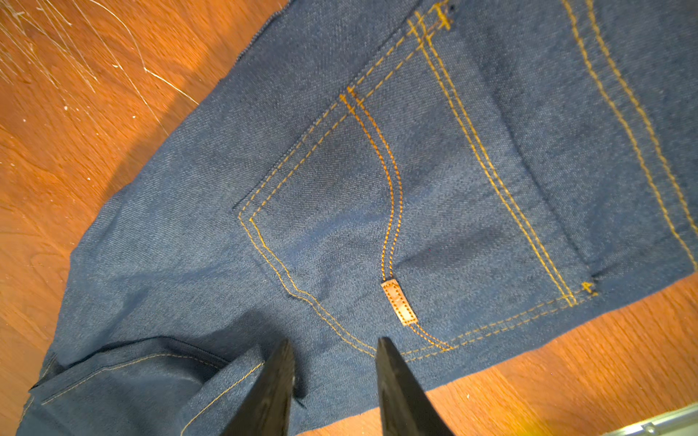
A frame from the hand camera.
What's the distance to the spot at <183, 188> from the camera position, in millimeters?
Roughly 135 millimeters.
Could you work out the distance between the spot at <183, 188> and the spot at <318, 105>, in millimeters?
Best guess: 85 millimeters.
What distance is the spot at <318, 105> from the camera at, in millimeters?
Roughly 121 millimeters.
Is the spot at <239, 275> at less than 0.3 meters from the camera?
Yes.
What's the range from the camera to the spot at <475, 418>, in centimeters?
It's roughly 18.9 centimeters from the lens.
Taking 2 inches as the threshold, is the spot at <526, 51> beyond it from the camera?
Yes.
